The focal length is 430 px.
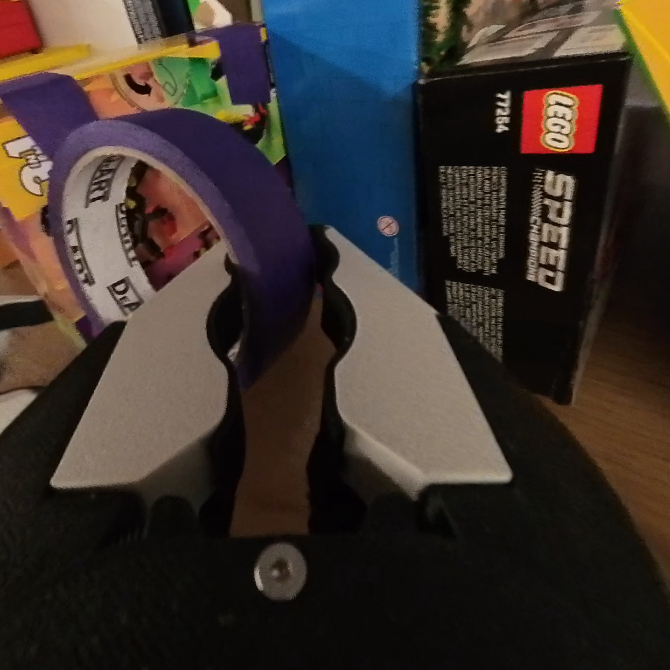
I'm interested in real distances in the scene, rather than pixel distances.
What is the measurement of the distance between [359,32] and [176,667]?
7.42 inches

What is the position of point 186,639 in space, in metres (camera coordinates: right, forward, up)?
(-0.016, 0.049, -0.031)

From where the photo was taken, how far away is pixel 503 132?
0.461ft

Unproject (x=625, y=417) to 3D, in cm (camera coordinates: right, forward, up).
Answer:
(12.1, 20.7, -3.1)

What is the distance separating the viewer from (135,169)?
15.5 cm

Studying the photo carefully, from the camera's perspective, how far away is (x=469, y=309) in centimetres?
19.8

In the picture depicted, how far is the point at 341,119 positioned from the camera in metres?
0.186

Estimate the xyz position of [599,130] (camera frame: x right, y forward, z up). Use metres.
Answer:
(0.077, 0.128, 0.061)

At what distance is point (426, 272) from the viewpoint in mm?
224

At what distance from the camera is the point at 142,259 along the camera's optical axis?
17.7cm

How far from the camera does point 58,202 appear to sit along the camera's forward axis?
130 millimetres

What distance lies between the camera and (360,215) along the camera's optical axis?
0.217 m

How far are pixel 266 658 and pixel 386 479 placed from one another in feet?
0.098

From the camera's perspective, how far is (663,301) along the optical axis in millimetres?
254

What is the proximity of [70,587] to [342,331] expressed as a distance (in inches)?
2.59
